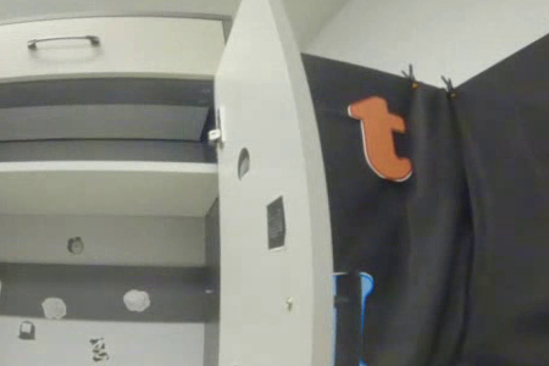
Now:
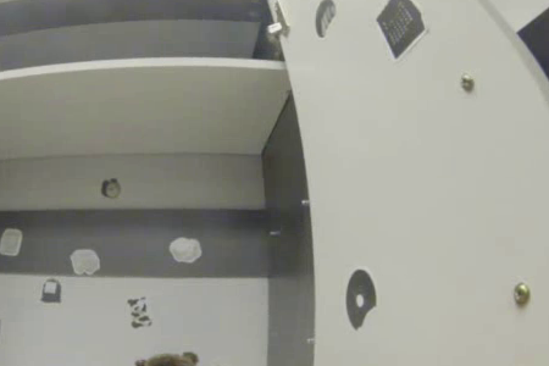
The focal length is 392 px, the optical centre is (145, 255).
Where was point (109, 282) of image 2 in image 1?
[74, 324]
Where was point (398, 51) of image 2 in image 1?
[272, 245]
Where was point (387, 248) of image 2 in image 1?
[248, 361]
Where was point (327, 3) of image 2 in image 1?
[246, 153]
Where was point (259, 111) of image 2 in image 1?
[201, 191]
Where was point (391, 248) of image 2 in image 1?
[249, 363]
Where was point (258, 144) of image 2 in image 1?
[201, 210]
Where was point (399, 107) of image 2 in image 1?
[264, 282]
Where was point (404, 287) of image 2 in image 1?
out of view
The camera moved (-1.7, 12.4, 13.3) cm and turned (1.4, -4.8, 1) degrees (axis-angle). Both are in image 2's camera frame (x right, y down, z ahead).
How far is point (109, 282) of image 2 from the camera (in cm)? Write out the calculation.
In image 1: (74, 324)
Lens distortion: too large to triangulate
Depth: about 60.4 cm
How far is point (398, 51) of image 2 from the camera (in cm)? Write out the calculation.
In image 1: (272, 245)
Lens distortion: too large to triangulate
Depth: about 15.7 cm
